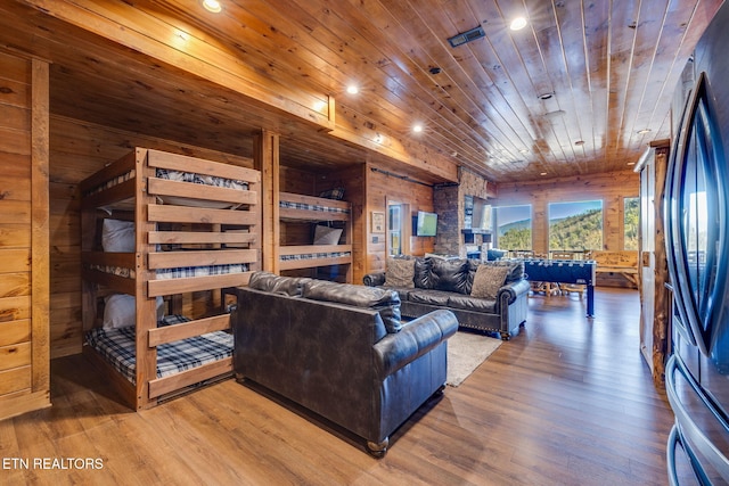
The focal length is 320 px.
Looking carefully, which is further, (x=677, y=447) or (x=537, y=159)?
(x=537, y=159)

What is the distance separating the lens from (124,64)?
2385 millimetres

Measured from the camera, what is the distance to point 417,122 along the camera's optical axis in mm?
4363

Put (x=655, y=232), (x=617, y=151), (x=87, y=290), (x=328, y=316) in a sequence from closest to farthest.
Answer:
(x=328, y=316) < (x=655, y=232) < (x=87, y=290) < (x=617, y=151)

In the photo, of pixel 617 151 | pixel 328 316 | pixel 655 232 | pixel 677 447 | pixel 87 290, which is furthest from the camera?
pixel 617 151

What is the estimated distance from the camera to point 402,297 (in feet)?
15.3

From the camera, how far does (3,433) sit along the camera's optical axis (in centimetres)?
208

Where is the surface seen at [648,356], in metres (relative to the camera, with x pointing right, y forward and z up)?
(2.74, 3.05, -1.10)

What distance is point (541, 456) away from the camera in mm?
1847

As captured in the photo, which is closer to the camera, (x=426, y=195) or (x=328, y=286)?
(x=328, y=286)

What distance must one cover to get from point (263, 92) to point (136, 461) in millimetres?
2914

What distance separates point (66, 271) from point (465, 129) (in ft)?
17.5

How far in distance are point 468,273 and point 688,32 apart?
3.16m

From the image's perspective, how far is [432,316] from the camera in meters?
2.42

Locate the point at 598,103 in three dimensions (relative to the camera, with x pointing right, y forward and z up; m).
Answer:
(2.91, 3.94, 1.74)

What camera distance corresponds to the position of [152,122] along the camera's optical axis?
356 cm

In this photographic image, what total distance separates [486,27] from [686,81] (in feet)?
6.52

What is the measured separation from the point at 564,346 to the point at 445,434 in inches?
93.3

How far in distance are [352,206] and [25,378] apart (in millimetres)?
4212

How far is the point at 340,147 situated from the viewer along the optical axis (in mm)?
4414

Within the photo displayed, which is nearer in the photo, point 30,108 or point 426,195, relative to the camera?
point 30,108

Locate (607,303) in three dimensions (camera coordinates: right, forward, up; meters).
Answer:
(4.66, 6.06, -1.16)

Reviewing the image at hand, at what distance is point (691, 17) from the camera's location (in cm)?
238
